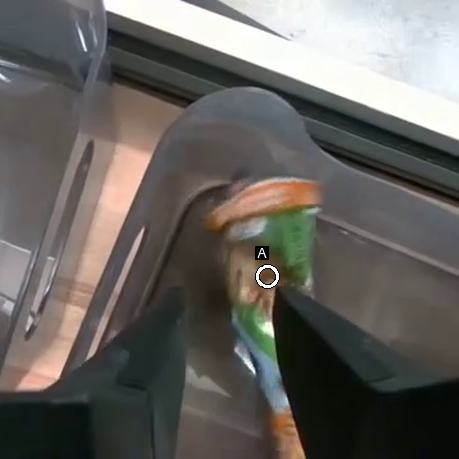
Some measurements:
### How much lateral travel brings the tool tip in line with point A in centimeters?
1.5 cm right

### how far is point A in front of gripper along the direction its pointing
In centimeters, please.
Roughly 2.7 cm

